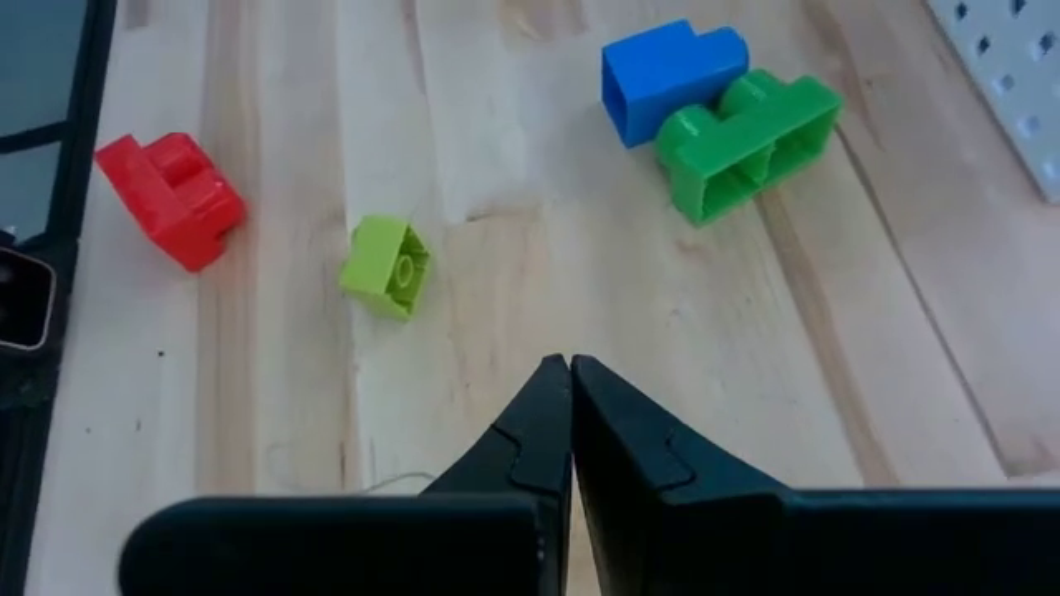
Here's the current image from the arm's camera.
[request] If the red brick @ (168, 196) is handed over to where the green brick @ (749, 141) sits, which way does it travel in the image, left or right?
[reply] Right.
[request] Suppose something hits the red brick @ (168, 196) on the side next to the blue brick @ (661, 75). Does the red brick @ (168, 196) move left or right in the image?
[reply] Left.
[request] Which side edge, right or left, could the green brick @ (749, 141) reach only after the longer sideways trip?
[reply] Left.
[request] Reading the image from its right edge, does the lime brick @ (386, 264) come later than the blue brick @ (661, 75)?
[reply] Yes.
[request] Which is safer from a crop that removes the top part of the photo, the lime brick @ (386, 264) or the blue brick @ (661, 75)?
[reply] The lime brick.
